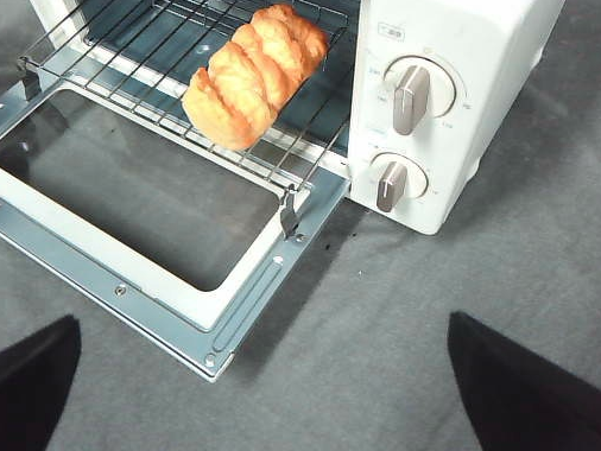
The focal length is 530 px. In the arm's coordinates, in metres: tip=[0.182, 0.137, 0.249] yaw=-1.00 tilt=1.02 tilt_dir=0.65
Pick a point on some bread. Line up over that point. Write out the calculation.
Bread: pixel (234, 100)
Spot straight below the gripper: below the picture
Offset right in the picture ≈ -0.032 m
Offset up in the picture ≈ 0.196 m
Picture right, in the arm's axes = (cos(yaw), sin(yaw)) = (cos(-1.00), sin(-1.00)) = (0.540, -0.841)
Picture up, in the arm's axes = (-sin(yaw), cos(yaw)) = (0.841, 0.540)
Move = offset right * picture right + offset up * picture up = -0.032 * (0.540, -0.841) + 0.196 * (0.841, 0.540) = (0.148, 0.133) m
New position = tip + move = (0.182, 0.137) + (0.148, 0.133) = (0.330, 0.270) m
Length of the move = sqrt(0.148^2 + 0.133^2) = 0.199 m
Lined up to begin with (within 0.02 m)? 0.199 >= 0.02, so no
